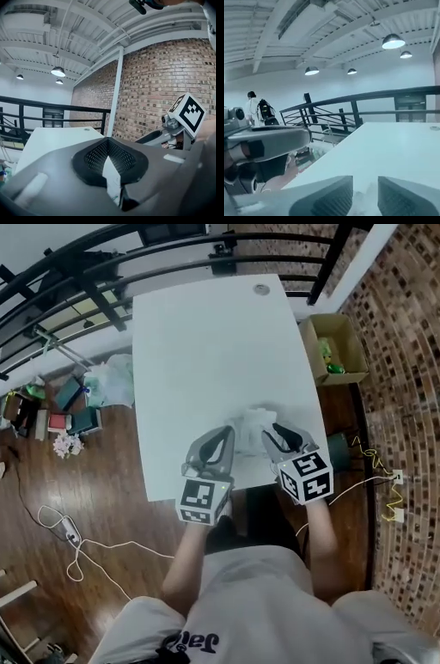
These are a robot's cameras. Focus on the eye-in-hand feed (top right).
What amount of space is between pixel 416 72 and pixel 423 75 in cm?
36.1

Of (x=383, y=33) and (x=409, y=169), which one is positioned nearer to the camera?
(x=409, y=169)

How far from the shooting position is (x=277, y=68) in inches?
172.74

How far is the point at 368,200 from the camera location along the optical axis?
0.197 meters

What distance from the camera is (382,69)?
5.317 m

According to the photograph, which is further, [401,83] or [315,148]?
[401,83]

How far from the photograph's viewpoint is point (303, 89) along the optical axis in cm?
518.6

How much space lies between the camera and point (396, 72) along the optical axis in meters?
4.767

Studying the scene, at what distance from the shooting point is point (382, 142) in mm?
449

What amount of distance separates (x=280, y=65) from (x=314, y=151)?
13.477 feet

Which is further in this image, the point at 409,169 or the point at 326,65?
the point at 326,65

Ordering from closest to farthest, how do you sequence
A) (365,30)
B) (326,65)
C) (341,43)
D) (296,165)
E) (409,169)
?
(409,169), (296,165), (365,30), (341,43), (326,65)

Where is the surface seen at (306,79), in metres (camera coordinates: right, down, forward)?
(-1.255, -1.396, 5.284)

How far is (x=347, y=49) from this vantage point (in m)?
4.714

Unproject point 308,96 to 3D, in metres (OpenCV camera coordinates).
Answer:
(-0.861, -0.431, 4.020)

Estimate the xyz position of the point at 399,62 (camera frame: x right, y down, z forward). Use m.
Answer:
(3.327, -2.532, 4.531)

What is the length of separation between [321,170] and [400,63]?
6.011 meters

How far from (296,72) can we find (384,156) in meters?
5.279

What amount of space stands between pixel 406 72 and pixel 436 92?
5.086 m

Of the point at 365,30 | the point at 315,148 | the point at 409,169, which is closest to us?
the point at 409,169

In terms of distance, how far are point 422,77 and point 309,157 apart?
5.748m

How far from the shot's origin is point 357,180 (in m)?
0.281

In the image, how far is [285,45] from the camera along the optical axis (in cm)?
329.7
